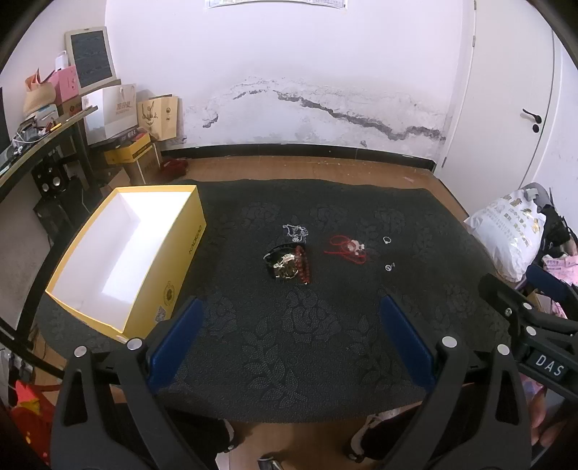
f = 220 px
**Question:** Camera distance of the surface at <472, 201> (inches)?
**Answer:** 49.3 in.

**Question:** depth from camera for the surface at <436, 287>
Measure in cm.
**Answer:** 37.3 cm.

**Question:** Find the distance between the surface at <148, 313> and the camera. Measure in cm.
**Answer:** 24.7 cm.

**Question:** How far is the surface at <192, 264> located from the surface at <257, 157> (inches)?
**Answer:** 57.1 in.

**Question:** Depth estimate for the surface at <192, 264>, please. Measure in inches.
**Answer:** 15.5 in.

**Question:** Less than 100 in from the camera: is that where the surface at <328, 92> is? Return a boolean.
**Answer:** True

